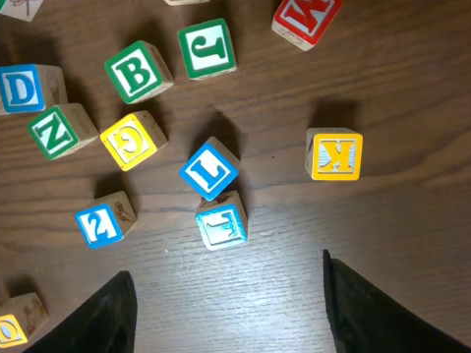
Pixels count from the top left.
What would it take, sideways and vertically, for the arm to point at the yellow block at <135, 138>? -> 0.057 m left; 0.005 m up
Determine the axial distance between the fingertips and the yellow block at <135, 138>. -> 0.131 m
